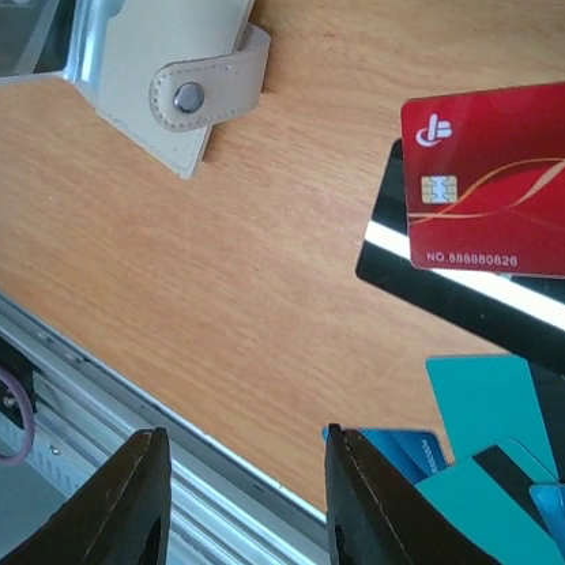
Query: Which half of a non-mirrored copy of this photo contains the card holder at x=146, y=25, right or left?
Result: left
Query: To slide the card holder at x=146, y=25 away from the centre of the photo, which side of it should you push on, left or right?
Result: right
